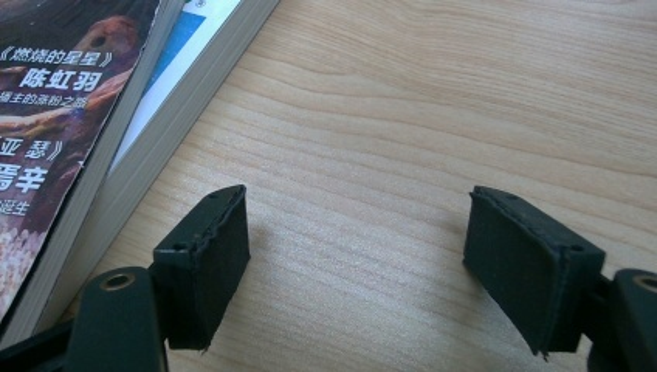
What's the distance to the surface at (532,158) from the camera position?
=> Roughly 11.8 centimeters.
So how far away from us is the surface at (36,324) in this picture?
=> About 8.1 centimeters from the camera.
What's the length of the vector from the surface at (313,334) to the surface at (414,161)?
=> Just about 6.5 centimeters.
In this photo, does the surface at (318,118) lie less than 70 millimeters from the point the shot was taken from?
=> No
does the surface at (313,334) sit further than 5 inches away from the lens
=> No
